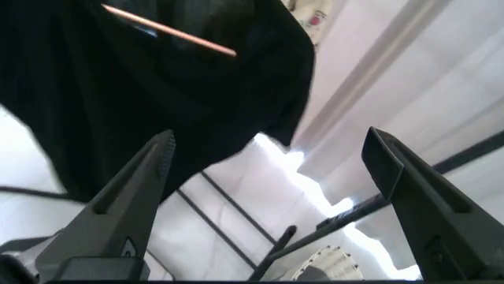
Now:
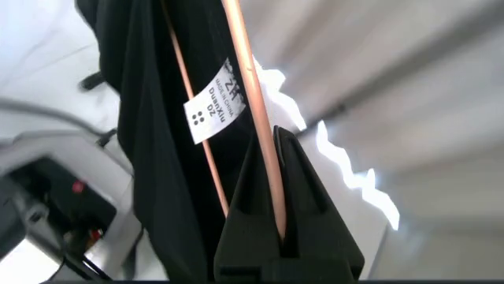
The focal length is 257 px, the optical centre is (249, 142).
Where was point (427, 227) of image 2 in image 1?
out of view
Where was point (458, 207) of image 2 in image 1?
out of view
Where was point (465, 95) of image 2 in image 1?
out of view
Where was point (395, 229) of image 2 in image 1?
out of view
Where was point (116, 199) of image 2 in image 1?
out of view
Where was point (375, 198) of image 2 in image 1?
out of view
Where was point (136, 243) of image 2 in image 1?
out of view
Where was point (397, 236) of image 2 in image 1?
out of view
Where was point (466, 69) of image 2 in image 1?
out of view
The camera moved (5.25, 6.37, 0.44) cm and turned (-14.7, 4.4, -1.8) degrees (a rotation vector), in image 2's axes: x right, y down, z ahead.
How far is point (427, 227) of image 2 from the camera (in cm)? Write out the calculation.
In image 1: out of view, so can't triangulate
Depth by eye ≈ 126.7 cm
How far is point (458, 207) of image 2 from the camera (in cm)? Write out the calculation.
In image 1: out of view, so can't triangulate
Depth by eye ≈ 105.2 cm
